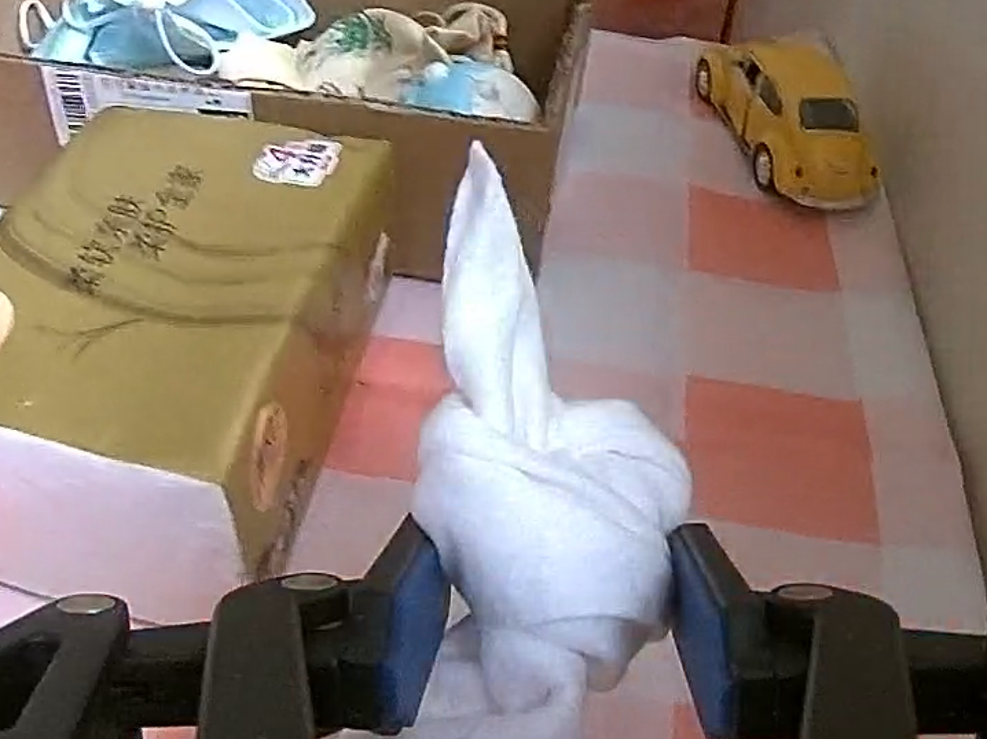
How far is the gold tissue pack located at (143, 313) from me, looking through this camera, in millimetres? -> 212 mm
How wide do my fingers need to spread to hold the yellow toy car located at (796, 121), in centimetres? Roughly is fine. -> 5 cm
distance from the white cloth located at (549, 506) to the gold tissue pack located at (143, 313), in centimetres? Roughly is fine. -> 13 cm
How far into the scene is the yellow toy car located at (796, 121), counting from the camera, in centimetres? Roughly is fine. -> 38 cm
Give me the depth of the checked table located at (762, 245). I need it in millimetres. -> 367 mm
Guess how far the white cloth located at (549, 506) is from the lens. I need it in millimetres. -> 127 mm
